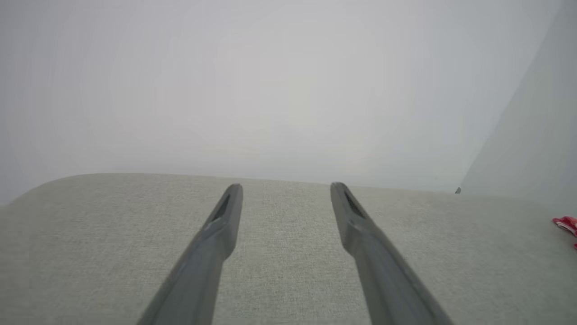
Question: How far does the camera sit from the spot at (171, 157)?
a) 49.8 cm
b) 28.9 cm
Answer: a) 49.8 cm

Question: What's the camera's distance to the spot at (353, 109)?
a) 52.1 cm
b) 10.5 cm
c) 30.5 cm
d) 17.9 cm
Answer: a) 52.1 cm

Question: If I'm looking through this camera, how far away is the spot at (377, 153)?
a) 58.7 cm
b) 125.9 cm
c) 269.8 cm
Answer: a) 58.7 cm

